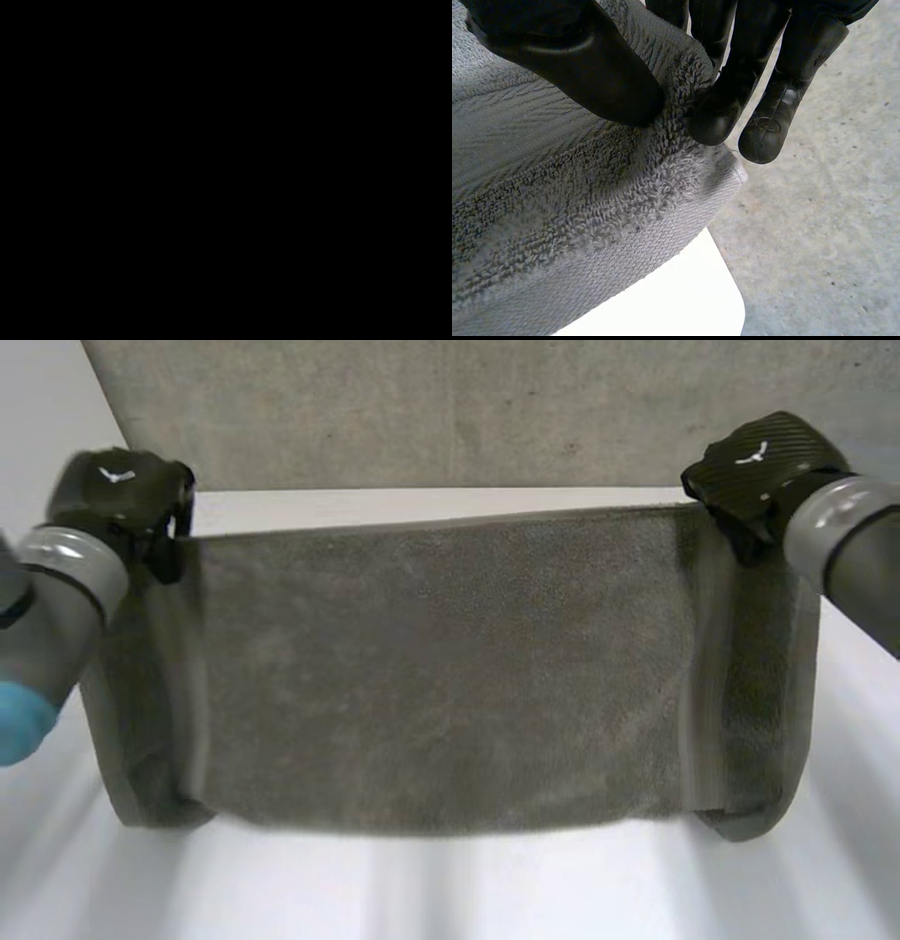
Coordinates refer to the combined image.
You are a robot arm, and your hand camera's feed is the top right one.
Estimate the true distance between pixel 849,146 and the concrete floor at 823,210. Use cm. Just the number. Answer: 14.1
Camera distance of the concrete floor at 823,210? Use cm. Just the number. Answer: 58.1
How far from pixel 827,161 is pixel 764,203? Use cm. Just the number. Answer: 16.0
which one closer to camera, pixel 757,324 or pixel 849,146? Answer: pixel 849,146
Out of pixel 881,184 and pixel 764,203, which is closer in? Answer: pixel 881,184
